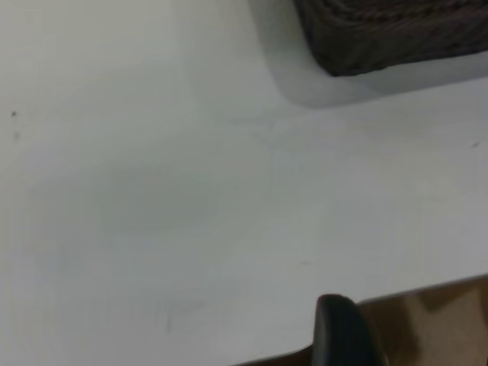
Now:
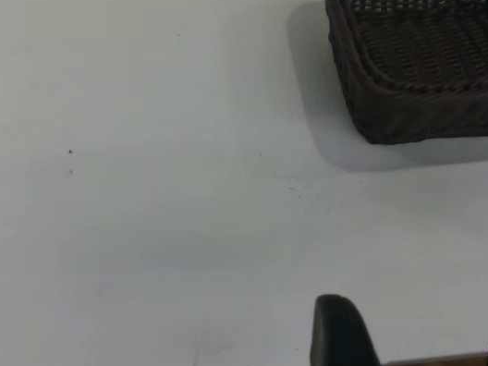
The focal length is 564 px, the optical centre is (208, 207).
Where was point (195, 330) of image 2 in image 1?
[168, 289]
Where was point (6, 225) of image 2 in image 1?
out of view
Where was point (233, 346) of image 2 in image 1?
[208, 301]
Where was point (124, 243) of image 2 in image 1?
[85, 206]
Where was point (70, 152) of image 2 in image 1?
[15, 112]
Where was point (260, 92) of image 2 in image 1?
[212, 29]
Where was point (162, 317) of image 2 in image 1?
[132, 279]
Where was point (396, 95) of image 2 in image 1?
[356, 26]
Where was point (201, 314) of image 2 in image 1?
[172, 272]
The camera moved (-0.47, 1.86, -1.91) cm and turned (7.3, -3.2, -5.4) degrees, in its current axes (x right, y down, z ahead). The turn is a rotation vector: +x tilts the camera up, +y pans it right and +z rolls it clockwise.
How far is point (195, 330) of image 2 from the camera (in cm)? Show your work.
Same point in image 1: (168, 289)
Lens distortion: small
With the camera's turn undone = (168, 289) rotated by (-7.3, 3.2, 5.4) degrees = (188, 361)
Disparity in y = 361 - 330 = 31 px
Pixels from centre = 361 - 207 = 154 px
Depth = (focal length · move down - pixels from centre · move ahead) / disparity = (564 · 1.86 - 154 · (-1.91)) / 31 = (1049.04 - (-294.14)) / 31 = 1343.18 / 31 = 43.3 cm
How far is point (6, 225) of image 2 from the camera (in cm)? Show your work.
Same point in image 1: out of view, so can't triangulate
Depth by eye ≈ 46.5 cm
